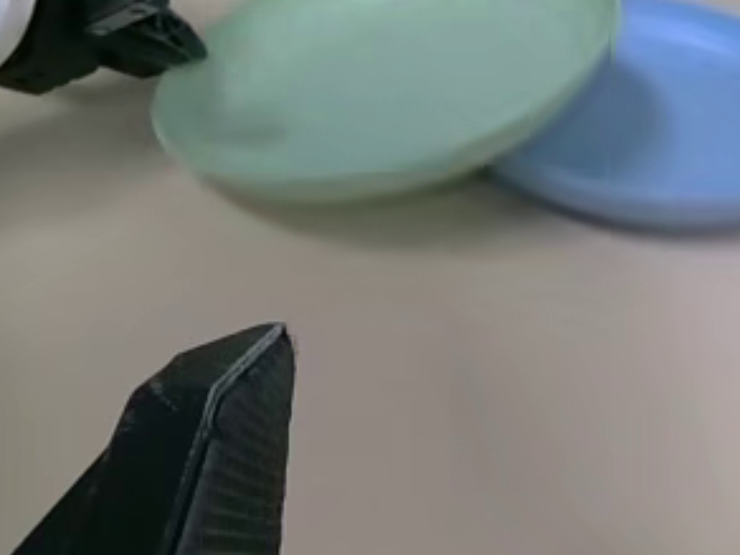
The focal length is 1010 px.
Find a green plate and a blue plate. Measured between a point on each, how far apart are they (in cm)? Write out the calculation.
Green plate: at (378, 77), depth: about 45.0 cm
Blue plate: at (710, 122), depth: about 43.9 cm
Gap across the image: about 14.8 cm
Depth gap = 45.0 - 43.9 = 1.1 cm
Distance = sqrt(gap across the image^2 + depth gap^2) = sqrt(14.8^2 + 1.1^2) = 14.8 cm
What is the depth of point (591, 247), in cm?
37.0
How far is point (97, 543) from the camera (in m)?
0.065
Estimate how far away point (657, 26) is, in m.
0.488
